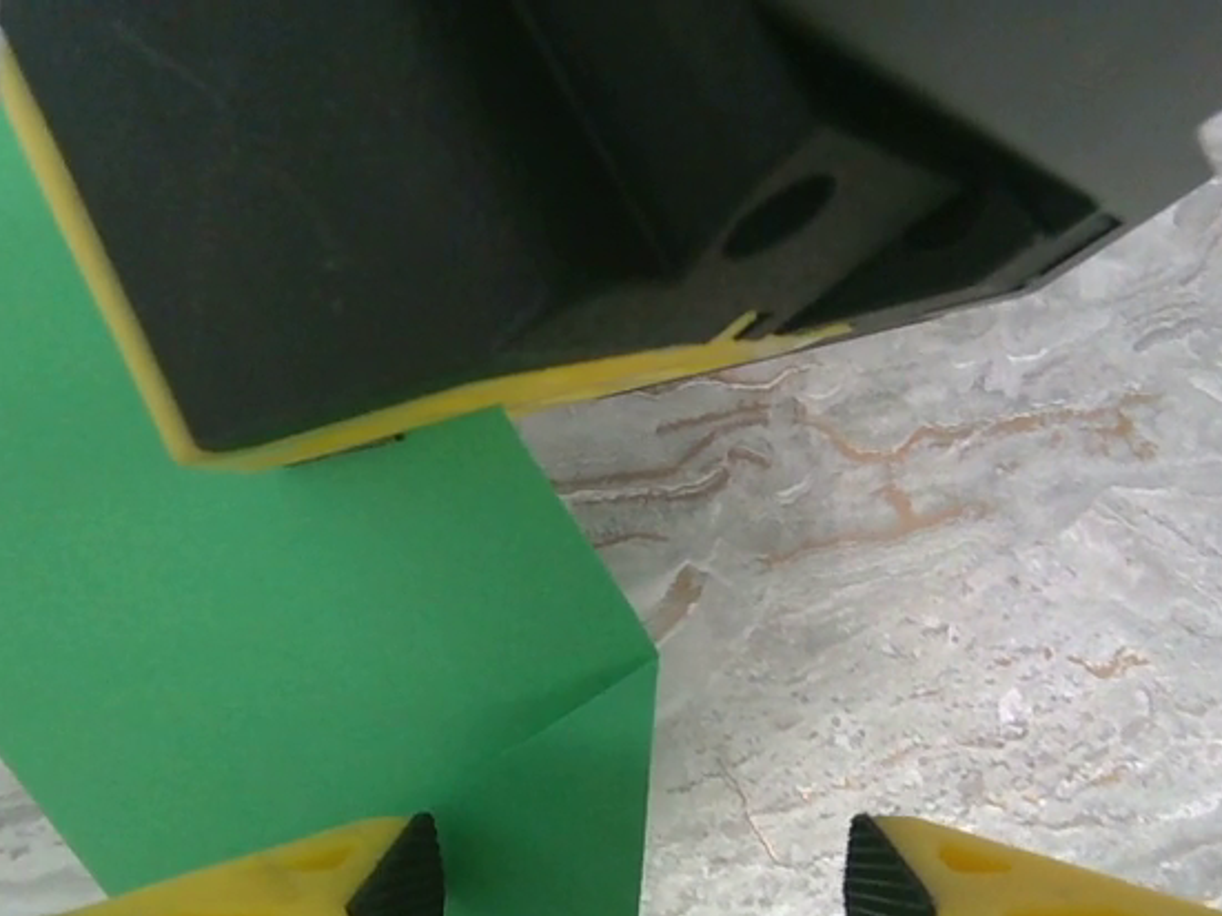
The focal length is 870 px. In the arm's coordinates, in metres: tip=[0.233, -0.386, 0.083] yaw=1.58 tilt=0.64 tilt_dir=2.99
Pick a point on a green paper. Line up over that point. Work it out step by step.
Green paper: at (218, 666)
Where the gripper would land: (630, 839)
Gap right in the image ≈ -0.052 m
Gap up in the image ≈ 0.021 m
Image right, in the arm's axes = (cos(yaw), sin(yaw)) = (cos(1.58), sin(1.58)) = (-0.009, 1.000)
Image up, in the arm's axes = (-sin(yaw), cos(yaw)) = (-1.000, -0.009)
Move = gap right × image right + gap up × image up = -0.052 × (-0.009, 1.000) + 0.021 × (-1.000, -0.009) = (-0.021, -0.052) m
Goal = tip + move = (0.233, -0.386) + (-0.021, -0.052) = (0.212, -0.438) m
Length of the move = √((-0.021)² + (-0.052)²) = 0.056 m
Lined up before moving (within 0.02 m)? 0.056 ≥ 0.02, so no
